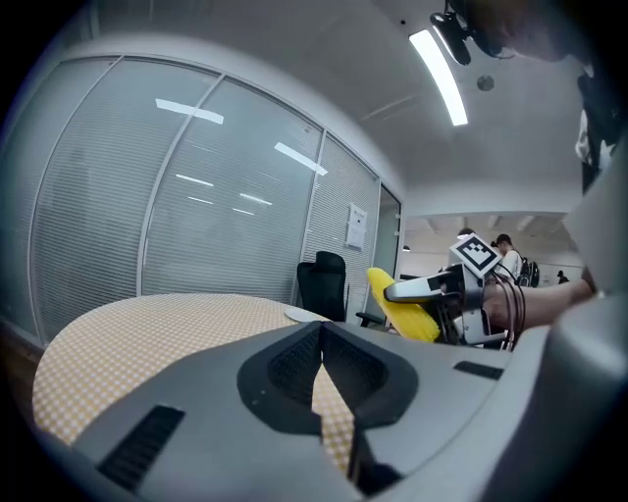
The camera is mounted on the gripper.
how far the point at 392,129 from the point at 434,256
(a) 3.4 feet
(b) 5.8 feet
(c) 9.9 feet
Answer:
c
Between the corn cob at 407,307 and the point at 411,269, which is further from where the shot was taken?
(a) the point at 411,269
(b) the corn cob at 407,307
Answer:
a
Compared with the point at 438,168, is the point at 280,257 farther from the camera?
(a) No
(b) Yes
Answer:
a
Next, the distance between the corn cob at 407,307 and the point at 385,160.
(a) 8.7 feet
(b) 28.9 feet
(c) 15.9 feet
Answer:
a
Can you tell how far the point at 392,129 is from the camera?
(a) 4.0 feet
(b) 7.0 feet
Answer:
b
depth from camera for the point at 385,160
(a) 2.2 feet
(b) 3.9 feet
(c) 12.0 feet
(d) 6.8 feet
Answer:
d
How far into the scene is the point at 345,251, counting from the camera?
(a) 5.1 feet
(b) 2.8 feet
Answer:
a
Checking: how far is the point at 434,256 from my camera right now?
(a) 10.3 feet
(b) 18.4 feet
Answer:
a
